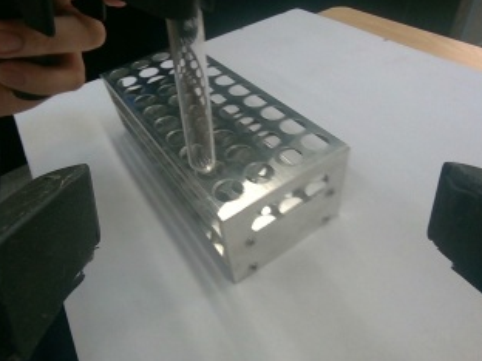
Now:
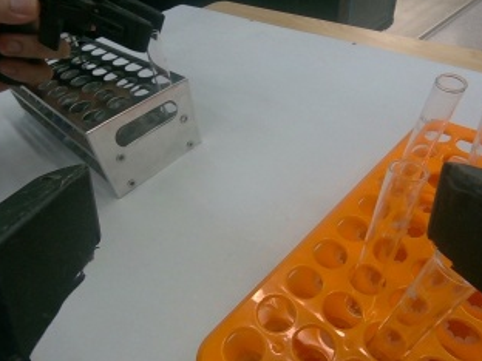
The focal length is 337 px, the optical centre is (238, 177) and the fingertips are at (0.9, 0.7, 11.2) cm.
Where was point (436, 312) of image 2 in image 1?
out of view
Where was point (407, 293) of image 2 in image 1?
out of view
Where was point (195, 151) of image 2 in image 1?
[330, 227]
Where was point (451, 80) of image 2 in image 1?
out of view
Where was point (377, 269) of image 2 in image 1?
out of view
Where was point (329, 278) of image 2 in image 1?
out of view
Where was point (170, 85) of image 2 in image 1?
[329, 155]
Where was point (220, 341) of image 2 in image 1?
out of view
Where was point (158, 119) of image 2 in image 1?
[301, 193]
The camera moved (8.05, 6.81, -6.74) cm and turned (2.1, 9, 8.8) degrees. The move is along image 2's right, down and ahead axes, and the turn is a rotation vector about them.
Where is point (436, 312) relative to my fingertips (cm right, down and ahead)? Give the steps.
In image 1: out of view, so can't triangulate
Depth by eye ~ 11.0 cm
Right of the camera = (x - centre x) * depth / focal length = (436 - 238) * 11.0 / 337 = 6.5 cm
Down from the camera = (y - centre y) * depth / focal length = (312 - 177) * 11.0 / 337 = 4.4 cm
Offset = (right, down, depth) - fingertips = (6.5, 4.4, 11.0) - (0.9, 0.7, 11.2) = (5.6, 3.7, -0.2) cm
Would closing now pinch that exact spot? no
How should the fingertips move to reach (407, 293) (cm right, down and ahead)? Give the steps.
In image 1: out of view, so can't triangulate
Depth by eye ~ 11.9 cm
Right of the camera = (x - centre x) * depth / focal length = (407 - 238) * 11.9 / 337 = 6.0 cm
Down from the camera = (y - centre y) * depth / focal length = (293 - 177) * 11.9 / 337 = 4.1 cm
Offset = (right, down, depth) - fingertips = (6.0, 4.1, 11.9) - (0.9, 0.7, 11.2) = (5.1, 3.4, 0.7) cm
Would closing now pinch that exact spot? no
